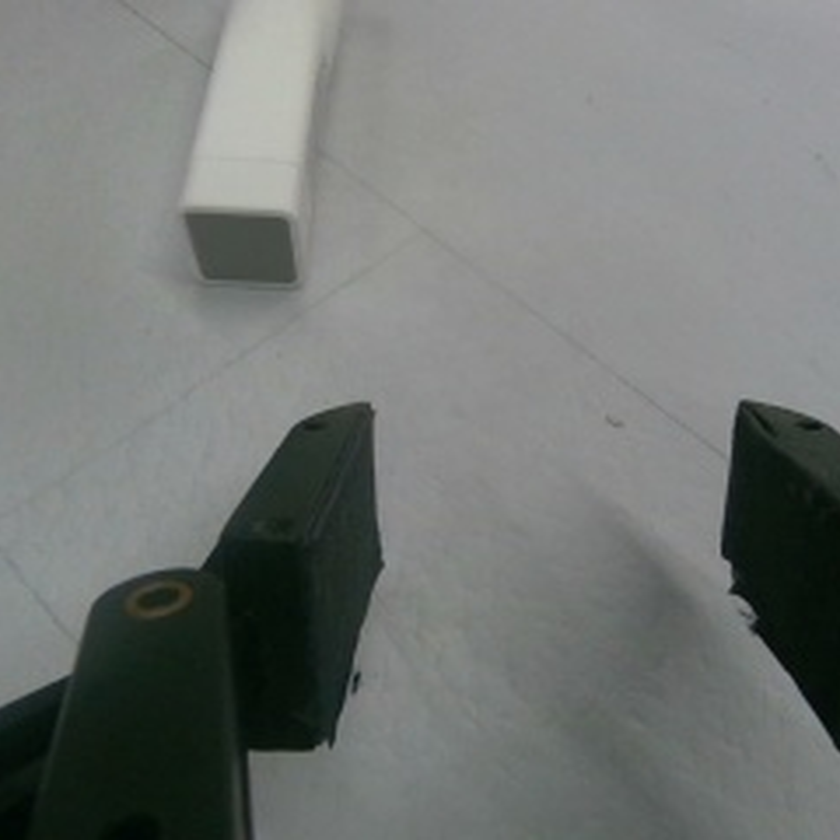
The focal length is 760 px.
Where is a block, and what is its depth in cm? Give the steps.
Location: (260, 148)
Edge pixels: (198, 127), (308, 146)
Size in the image = sqrt((308 - 198)^2 + (146 - 127)^2) = 112 px
Physical size: about 2.0 cm
Depth = focal length * physical size / size in the image = 760 * 2.0 / 112 = 13.6 cm
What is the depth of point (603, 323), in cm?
14.5
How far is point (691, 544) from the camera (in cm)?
12.3
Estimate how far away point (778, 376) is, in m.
0.143
